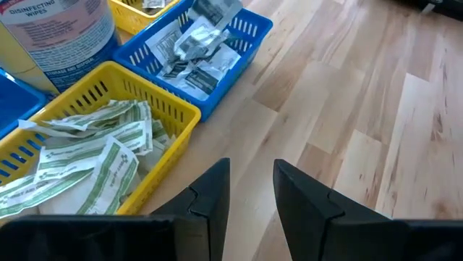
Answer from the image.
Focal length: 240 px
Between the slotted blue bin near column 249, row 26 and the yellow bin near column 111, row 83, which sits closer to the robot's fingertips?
the yellow bin
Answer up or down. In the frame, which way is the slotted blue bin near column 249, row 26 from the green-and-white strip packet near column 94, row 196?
up
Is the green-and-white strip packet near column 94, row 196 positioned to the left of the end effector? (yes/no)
yes
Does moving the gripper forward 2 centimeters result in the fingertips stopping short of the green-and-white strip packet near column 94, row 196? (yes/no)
yes
